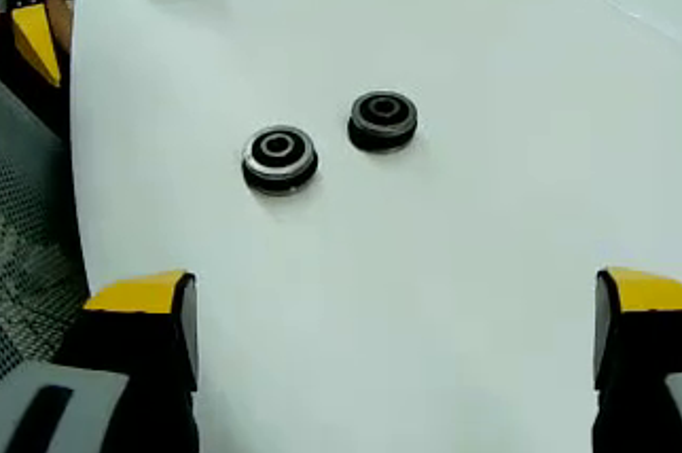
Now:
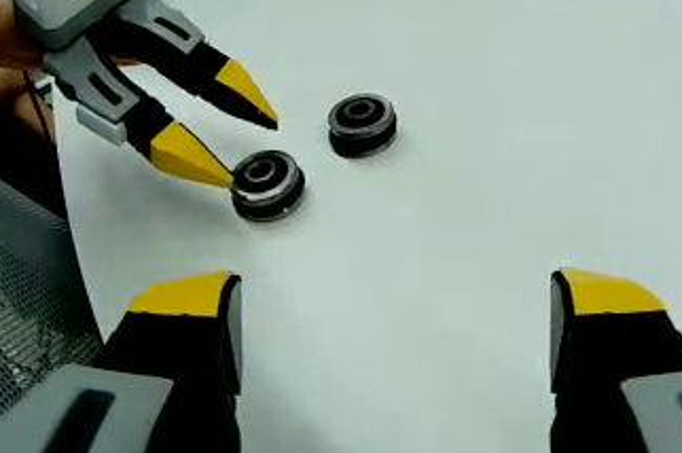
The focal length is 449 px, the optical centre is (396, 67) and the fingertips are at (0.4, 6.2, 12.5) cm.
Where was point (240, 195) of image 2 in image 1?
[251, 165]
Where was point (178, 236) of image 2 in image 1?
[183, 190]
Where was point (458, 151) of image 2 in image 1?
[470, 168]
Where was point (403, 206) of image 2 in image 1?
[412, 209]
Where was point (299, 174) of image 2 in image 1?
[314, 157]
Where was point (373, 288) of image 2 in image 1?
[368, 286]
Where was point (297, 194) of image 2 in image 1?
[308, 176]
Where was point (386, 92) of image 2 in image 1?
[411, 93]
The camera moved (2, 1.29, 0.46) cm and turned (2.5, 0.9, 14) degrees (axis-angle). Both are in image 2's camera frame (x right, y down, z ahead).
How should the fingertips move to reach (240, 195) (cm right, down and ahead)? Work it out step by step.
In image 1: (251, 165)
Lens distortion: too large to triangulate
Estimated depth ≈ 22.6 cm
Right of the camera ≈ -8.5 cm
Down from the camera ≈ 7.0 cm
Offset = (right, down, depth) − fingertips = (-8.5, 7.0, 22.6) − (0.4, 6.2, 12.5) = (-8.9, 0.8, 10.1) cm
Between the fingers? no
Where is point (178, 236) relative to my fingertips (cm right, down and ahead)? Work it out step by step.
In image 1: (183, 190)
Lens distortion: too large to triangulate
Estimated depth ≈ 22.4 cm
Right of the camera ≈ -12.5 cm
Down from the camera ≈ 9.8 cm
Offset = (right, down, depth) − fingertips = (-12.5, 9.8, 22.4) − (0.4, 6.2, 12.5) = (-12.9, 3.6, 9.9) cm
Between the fingers? no
